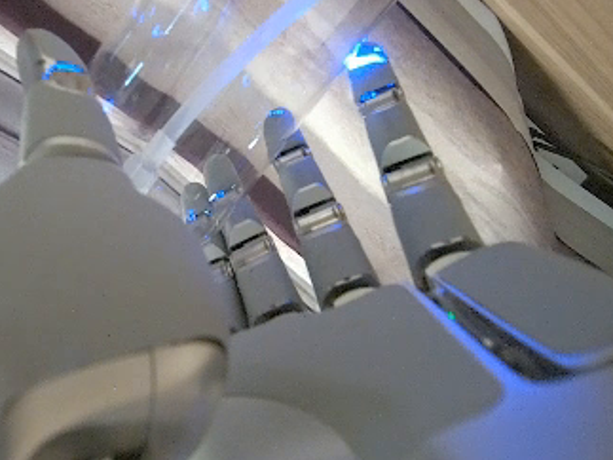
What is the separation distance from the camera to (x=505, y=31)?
1.288ft

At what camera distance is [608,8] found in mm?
302

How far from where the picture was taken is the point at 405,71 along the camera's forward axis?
1.113ft

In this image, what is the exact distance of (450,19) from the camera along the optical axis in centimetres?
35.7

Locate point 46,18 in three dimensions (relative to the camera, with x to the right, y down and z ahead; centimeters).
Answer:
(-20.5, -15.6, 29.0)

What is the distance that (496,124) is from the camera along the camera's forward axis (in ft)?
1.249

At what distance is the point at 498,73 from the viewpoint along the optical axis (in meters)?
0.382

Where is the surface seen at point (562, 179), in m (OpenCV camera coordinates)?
(0.244, -0.049, 0.497)

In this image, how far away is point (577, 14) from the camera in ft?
1.060

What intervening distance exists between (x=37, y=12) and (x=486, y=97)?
0.363m

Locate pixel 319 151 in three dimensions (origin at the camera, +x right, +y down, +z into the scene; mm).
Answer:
(8, -61, 366)

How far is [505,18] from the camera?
0.375 m

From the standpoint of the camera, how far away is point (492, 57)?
1.243 ft

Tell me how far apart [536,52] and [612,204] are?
19.8cm
